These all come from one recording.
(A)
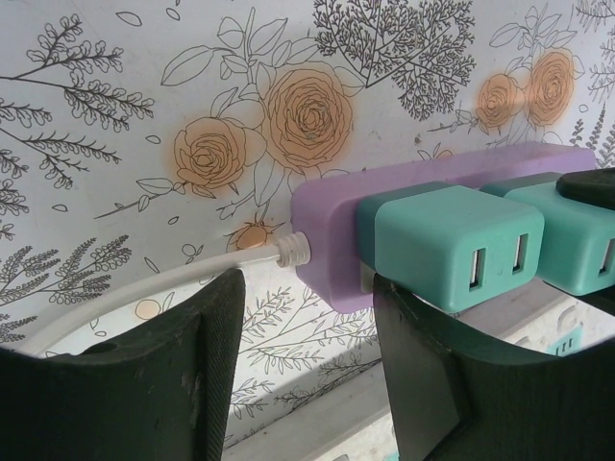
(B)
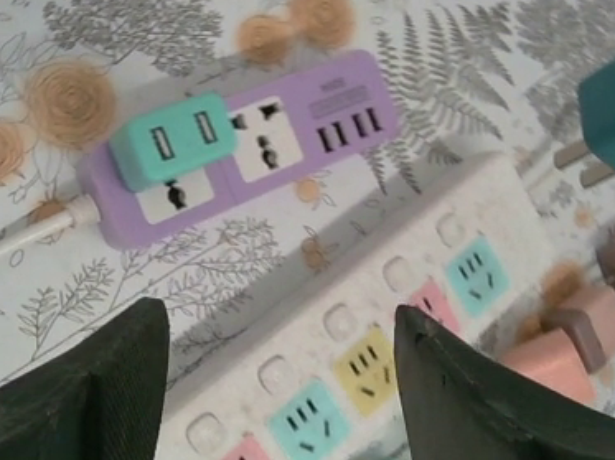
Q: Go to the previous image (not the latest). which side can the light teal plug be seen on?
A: right
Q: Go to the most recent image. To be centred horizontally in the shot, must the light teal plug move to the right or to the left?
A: right
